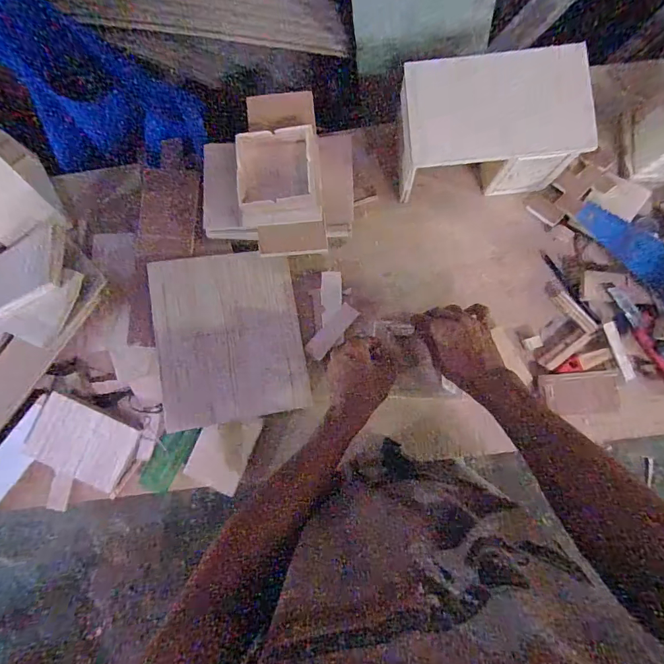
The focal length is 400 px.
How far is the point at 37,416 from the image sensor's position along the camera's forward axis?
58.8cm

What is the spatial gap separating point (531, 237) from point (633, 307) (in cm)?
16.6

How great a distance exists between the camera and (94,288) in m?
0.574

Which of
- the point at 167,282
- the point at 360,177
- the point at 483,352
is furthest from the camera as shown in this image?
the point at 360,177

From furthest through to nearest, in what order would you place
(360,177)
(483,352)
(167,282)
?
(360,177) → (167,282) → (483,352)

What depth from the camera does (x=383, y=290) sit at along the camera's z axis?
613 millimetres

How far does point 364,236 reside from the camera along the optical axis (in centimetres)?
61.5

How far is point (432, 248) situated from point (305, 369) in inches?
10.42

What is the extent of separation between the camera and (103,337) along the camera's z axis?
59.0 centimetres

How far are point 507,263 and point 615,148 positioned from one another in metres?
0.238

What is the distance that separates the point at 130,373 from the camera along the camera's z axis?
59.3cm

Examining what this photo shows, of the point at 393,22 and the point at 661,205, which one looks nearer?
the point at 661,205

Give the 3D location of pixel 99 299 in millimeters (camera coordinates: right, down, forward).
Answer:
(-339, -47, 581)

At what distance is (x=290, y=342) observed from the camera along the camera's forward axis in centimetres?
59.2

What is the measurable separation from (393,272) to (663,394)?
40.9cm

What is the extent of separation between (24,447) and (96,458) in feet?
0.350

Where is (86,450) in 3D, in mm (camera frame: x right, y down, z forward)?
(-365, 176, 592)

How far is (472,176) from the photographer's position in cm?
61.2

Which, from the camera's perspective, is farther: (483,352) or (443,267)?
(443,267)

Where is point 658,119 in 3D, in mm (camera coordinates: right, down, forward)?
(435, -284, 531)

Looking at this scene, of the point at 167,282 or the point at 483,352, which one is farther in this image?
the point at 167,282

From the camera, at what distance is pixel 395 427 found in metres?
0.583

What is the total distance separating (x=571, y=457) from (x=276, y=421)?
0.370 meters
